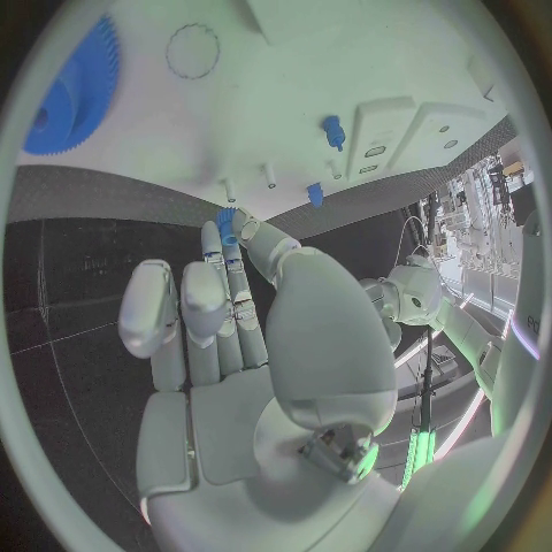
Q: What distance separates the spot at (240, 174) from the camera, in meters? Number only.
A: 0.138
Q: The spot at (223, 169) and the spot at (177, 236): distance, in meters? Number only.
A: 0.689
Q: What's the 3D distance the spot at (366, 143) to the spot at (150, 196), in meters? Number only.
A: 0.209
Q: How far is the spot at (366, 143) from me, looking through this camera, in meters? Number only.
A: 0.108
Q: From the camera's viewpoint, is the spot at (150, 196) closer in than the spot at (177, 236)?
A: yes
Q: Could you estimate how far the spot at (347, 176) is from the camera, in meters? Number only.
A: 0.179
